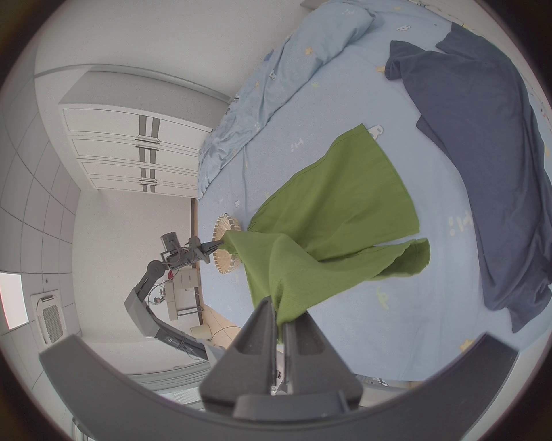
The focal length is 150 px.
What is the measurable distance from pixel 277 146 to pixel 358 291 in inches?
20.00

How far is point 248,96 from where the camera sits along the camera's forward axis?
59.8cm

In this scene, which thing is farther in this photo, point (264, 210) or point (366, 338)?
point (264, 210)

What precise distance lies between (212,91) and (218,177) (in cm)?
107.7

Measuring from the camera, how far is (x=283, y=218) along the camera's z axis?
0.435m

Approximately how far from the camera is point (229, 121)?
0.801 m

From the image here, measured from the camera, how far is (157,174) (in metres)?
1.562

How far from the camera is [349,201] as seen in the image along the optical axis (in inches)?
11.46

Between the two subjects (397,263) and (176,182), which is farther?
(176,182)

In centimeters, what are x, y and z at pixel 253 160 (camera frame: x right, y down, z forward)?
(-9.8, -26.6, 62.4)

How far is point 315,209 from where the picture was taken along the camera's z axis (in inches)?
13.88

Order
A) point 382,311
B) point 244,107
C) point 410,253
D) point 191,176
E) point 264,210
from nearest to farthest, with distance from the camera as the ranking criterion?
point 410,253
point 382,311
point 264,210
point 244,107
point 191,176

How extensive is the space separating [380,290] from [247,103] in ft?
2.859

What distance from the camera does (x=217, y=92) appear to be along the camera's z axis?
3.840 feet

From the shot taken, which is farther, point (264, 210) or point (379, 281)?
point (264, 210)

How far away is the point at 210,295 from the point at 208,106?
1.692 m

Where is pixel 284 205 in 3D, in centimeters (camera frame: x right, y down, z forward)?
(2.8, -4.7, 44.5)

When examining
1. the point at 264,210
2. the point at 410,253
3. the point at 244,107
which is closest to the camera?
the point at 410,253

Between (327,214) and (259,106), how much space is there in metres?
0.547

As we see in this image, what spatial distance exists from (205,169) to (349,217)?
106.0 centimetres

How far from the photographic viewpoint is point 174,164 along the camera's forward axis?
4.806ft

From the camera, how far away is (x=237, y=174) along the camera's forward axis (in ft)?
2.411

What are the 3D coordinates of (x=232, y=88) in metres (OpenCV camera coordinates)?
(-0.443, -1.360, 1.177)
